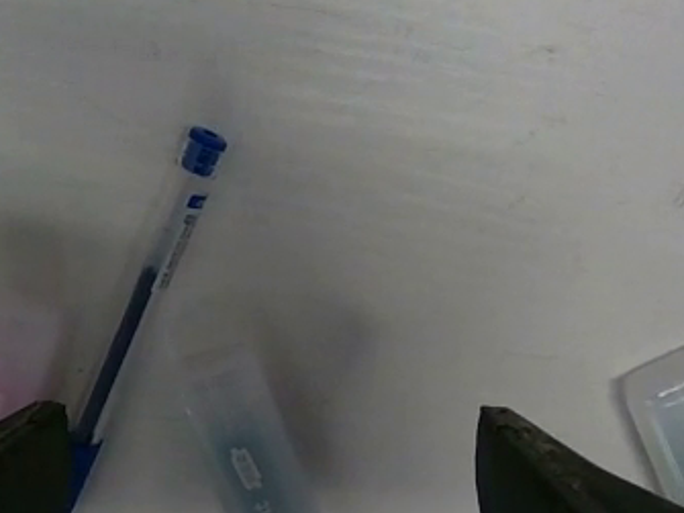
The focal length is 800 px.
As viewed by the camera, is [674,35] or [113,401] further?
[113,401]

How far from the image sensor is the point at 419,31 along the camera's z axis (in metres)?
0.169

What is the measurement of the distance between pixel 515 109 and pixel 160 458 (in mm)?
122

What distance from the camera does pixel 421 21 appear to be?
0.551ft

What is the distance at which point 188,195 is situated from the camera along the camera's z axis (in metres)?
0.177

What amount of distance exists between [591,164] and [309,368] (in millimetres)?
81

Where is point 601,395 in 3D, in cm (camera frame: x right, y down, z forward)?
(6.8, 3.7, 21.2)

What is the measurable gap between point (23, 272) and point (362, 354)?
3.25 inches

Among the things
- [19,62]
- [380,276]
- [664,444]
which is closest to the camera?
[19,62]

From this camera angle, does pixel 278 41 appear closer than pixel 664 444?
Yes

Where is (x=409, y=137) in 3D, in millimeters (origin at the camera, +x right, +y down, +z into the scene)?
(14, -25, 178)

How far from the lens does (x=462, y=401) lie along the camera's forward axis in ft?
0.681

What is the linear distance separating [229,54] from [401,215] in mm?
52

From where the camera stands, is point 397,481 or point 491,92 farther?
point 397,481

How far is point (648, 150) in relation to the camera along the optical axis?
0.608 ft

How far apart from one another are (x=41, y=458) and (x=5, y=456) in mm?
17

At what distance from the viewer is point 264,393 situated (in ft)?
0.655

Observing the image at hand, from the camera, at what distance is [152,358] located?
0.630ft

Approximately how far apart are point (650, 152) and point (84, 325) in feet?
0.444

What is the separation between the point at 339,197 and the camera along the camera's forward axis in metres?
0.181

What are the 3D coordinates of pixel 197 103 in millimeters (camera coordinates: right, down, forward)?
(-30, -32, 169)

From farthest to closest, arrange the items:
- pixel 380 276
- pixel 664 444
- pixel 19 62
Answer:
pixel 664 444, pixel 380 276, pixel 19 62

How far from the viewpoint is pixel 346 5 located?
0.541 ft
